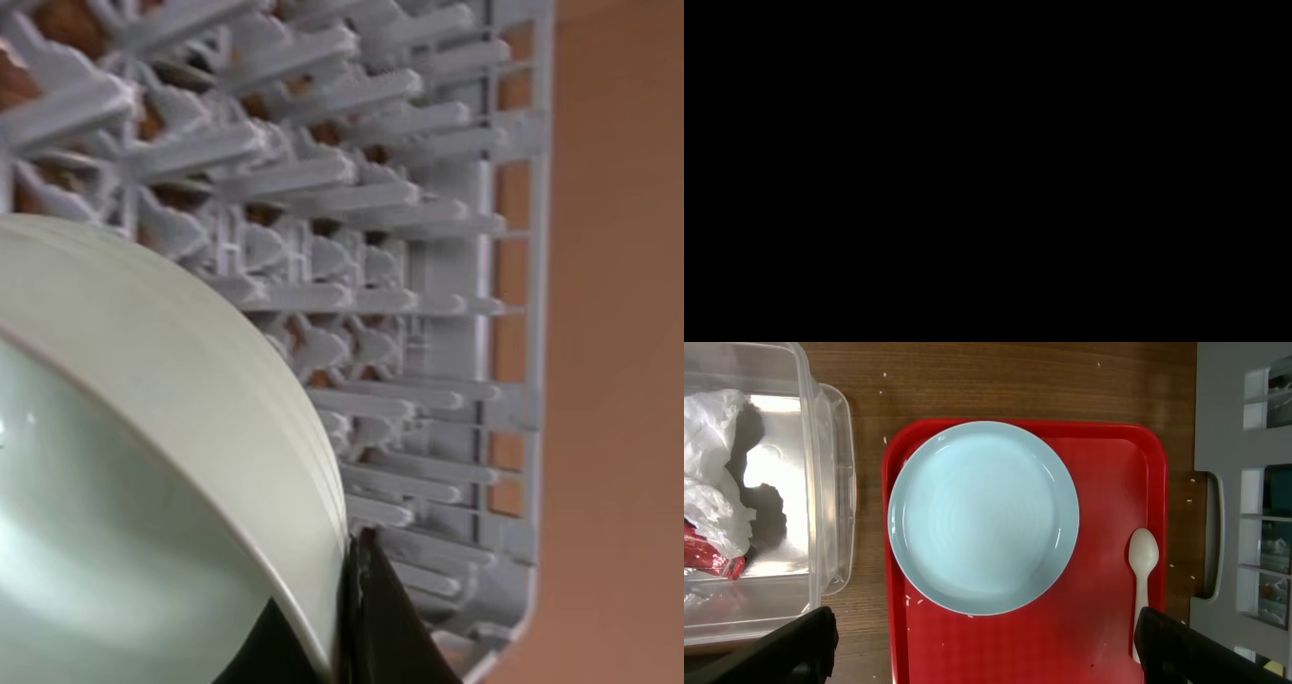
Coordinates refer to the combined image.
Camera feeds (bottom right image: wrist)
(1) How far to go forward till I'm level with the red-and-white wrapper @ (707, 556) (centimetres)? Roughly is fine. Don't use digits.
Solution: fourteen centimetres
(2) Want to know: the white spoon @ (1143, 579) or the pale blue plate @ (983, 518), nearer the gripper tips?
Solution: the pale blue plate
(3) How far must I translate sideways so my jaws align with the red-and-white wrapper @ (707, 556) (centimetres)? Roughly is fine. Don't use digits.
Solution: left twenty-three centimetres
